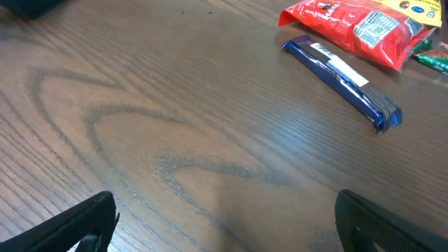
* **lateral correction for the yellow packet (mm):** 264 to the right
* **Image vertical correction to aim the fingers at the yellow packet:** up
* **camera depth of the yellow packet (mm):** 292
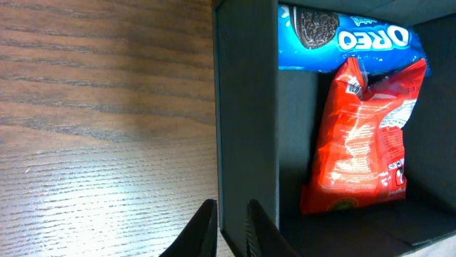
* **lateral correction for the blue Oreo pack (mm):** 65 to the right
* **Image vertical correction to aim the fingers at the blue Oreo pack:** up
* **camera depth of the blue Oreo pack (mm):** 158
